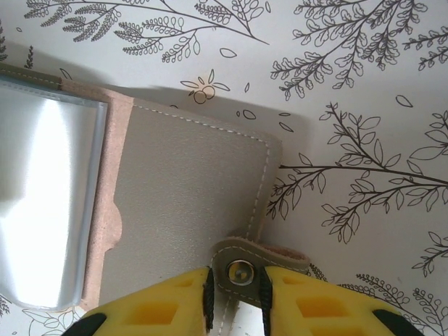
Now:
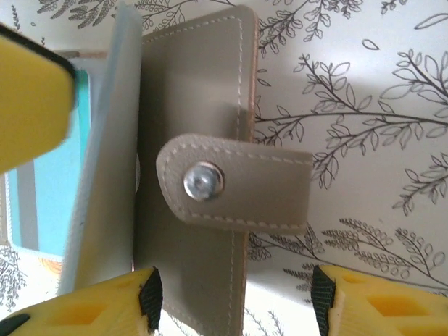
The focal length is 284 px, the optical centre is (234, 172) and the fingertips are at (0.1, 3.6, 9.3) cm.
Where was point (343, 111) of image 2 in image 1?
[369, 167]
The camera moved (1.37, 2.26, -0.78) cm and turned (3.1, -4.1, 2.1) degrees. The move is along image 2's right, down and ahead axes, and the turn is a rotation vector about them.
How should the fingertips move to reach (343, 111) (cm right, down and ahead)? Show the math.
In image 1: (369, 167)
Lens distortion: small
With the camera's turn undone = (369, 167) rotated by (-3.1, 4.1, -2.1) degrees = (395, 177)
Shift in y = 177 - 111 = 66 px
Pixels from centre = 177 - 172 = 5 px
Depth = (focal length * move down - pixels from centre * move ahead) / shift = (284 * 2.26 - 5 * (-0.78)) / 66 = (641.84 - (-3.9)) / 66 = 645.74 / 66 = 9.8 cm
Right of the camera = (x - centre x) * depth / focal length = (343 - 234) * 9.8 / 284 = 3.8 cm
Down from the camera = (y - centre y) * depth / focal length = (111 - 172) * 9.8 / 284 = -2.1 cm
From the fingertips = (right, down, depth) - fingertips = (3.8, -2.1, 9.8) - (0.1, 3.6, 9.3) = (3.7, -5.7, 0.5) cm
Is that point where the fingertips would close? no
